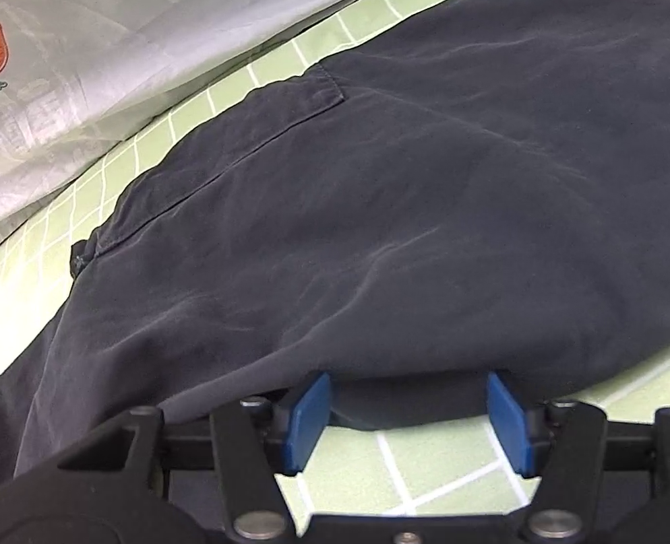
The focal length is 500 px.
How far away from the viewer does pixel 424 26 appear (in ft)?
0.95

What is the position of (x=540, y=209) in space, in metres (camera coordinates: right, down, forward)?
(0.081, -0.025, 0.186)

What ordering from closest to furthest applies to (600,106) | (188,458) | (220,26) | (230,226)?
1. (188,458)
2. (600,106)
3. (230,226)
4. (220,26)

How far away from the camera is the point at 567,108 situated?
219 millimetres

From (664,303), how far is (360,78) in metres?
0.21

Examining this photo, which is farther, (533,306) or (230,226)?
(230,226)

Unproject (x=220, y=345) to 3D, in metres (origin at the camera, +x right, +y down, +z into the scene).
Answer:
(-0.051, 0.032, 0.216)

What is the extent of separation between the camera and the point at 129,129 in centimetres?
40.5

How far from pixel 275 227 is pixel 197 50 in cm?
20.7

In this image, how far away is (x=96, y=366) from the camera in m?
0.21

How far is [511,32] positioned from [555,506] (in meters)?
0.28

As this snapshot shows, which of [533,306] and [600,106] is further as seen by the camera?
[600,106]

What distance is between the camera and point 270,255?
246 millimetres

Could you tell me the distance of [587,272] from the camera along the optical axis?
0.17 metres

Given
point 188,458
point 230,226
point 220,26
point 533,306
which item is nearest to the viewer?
point 188,458

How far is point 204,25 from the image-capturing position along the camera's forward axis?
352 mm

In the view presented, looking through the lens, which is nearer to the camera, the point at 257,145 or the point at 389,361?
the point at 389,361

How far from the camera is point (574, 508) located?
5.8cm

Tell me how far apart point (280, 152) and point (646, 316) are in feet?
0.64

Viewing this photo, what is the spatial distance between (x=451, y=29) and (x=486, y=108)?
0.08m

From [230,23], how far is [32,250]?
270 mm

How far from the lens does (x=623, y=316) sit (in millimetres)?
152

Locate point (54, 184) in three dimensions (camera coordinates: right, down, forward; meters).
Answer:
(-0.273, -0.079, 0.423)
